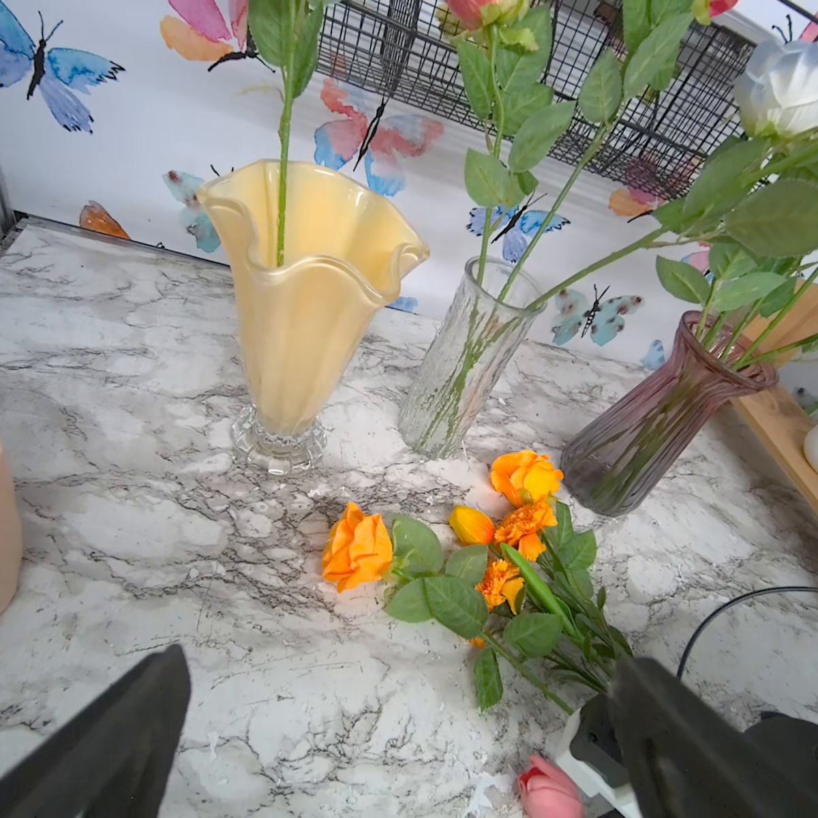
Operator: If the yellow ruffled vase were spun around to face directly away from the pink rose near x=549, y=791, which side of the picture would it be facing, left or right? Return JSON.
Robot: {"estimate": "left"}
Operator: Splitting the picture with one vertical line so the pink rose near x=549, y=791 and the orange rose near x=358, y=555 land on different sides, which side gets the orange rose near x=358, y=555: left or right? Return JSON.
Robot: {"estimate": "left"}
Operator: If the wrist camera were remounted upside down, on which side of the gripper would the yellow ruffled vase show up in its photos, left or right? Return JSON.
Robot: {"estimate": "right"}
